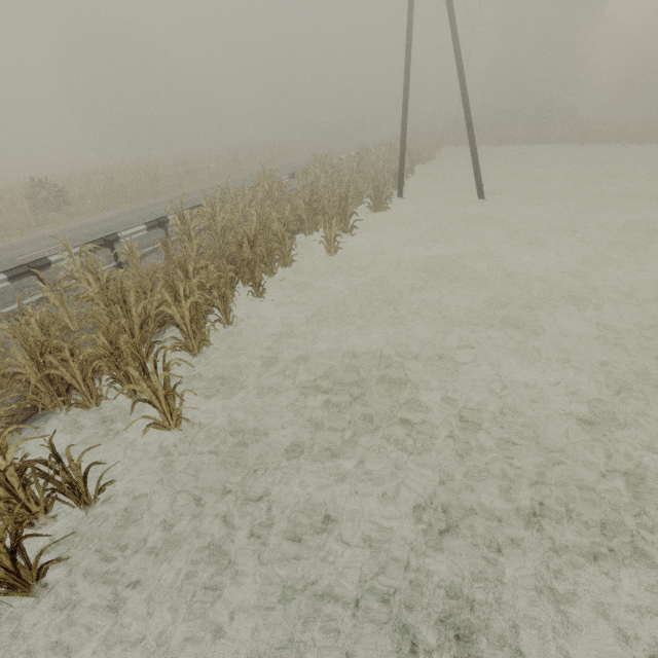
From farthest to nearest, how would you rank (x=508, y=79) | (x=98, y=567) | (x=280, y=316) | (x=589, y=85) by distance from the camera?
1. (x=589, y=85)
2. (x=508, y=79)
3. (x=280, y=316)
4. (x=98, y=567)

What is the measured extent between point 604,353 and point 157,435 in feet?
25.4

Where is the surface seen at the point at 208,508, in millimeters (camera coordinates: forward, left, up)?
(3973, 1459, -2166)

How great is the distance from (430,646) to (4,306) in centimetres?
1033

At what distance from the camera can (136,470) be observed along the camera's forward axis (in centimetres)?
447

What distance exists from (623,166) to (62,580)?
32177 mm

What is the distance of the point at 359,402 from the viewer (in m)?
5.31

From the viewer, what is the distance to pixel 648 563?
10.7 feet

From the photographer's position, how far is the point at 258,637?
2.95 metres

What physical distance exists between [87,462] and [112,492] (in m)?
0.78

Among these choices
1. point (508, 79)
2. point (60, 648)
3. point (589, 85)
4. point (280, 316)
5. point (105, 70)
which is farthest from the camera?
point (589, 85)

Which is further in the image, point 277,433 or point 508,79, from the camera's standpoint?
point 508,79

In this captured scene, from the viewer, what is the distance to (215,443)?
188 inches

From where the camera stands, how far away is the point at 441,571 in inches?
130

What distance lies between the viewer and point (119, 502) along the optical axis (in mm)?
4098

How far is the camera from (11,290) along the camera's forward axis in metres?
8.46

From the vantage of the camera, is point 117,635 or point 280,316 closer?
point 117,635

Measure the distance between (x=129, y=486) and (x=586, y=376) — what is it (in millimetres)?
7120

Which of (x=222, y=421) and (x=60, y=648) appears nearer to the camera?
(x=60, y=648)

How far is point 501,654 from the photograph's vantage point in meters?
2.77
